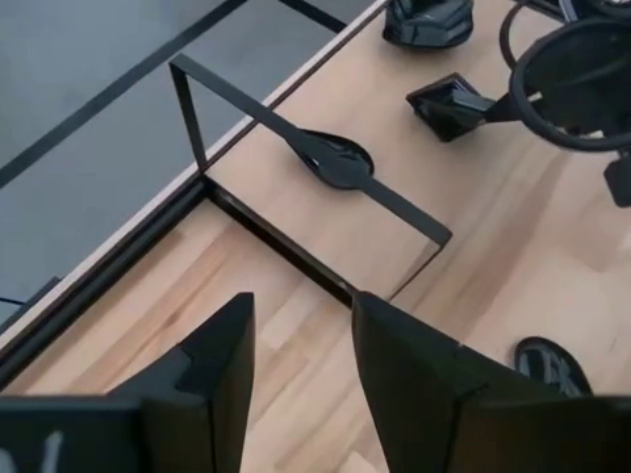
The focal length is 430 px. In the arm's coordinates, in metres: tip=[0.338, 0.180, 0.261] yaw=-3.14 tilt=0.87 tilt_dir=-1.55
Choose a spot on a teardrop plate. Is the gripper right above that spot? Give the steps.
Teardrop plate: at (333, 157)
Where the gripper would land: (288, 430)
Error right in the picture ≈ 0.024 m
Error up in the picture ≈ 0.118 m
Picture right, in the arm's axes = (cos(yaw), sin(yaw)) = (cos(-3.14), sin(-3.14)) = (-1.000, -0.002)
Picture up, in the arm's axes = (-sin(yaw), cos(yaw)) = (0.002, -1.000)
Move = error right × picture right + error up × picture up = 0.024 × (-1.000, -0.002) + 0.118 × (0.002, -1.000) = (-0.024, -0.118) m
Goal = tip + move = (0.338, 0.180) + (-0.024, -0.118) = (0.314, 0.062) m
Distance to move = √((-0.024)² + (-0.118)²) = 0.120 m
Lined up (within 0.02 m)? 0.120 ≥ 0.02, so no
